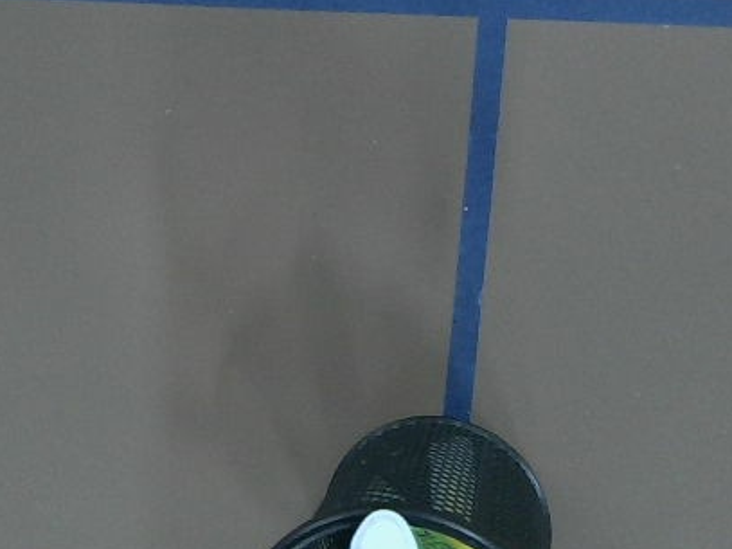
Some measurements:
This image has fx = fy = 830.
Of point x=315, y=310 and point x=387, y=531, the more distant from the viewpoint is point x=315, y=310.
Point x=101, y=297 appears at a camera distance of 32 cm.
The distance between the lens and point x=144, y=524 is 33 cm.
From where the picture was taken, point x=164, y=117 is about 31 cm away.
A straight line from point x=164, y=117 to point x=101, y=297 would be 7 cm long.
